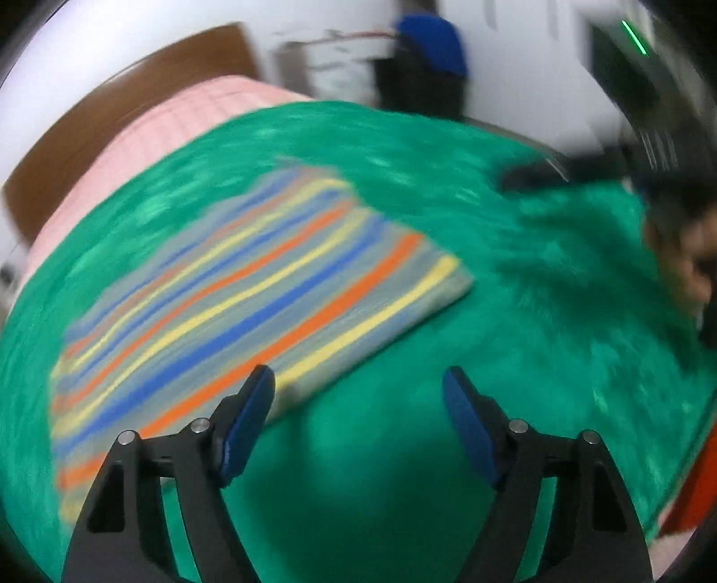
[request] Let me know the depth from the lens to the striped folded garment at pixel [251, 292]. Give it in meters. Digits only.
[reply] 0.192
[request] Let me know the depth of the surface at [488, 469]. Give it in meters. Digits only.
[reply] 0.060
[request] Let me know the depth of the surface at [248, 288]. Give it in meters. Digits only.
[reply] 0.194
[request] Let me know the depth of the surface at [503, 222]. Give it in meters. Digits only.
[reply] 0.203
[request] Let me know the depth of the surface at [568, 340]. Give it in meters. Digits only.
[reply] 0.131
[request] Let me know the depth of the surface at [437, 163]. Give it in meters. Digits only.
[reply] 0.273
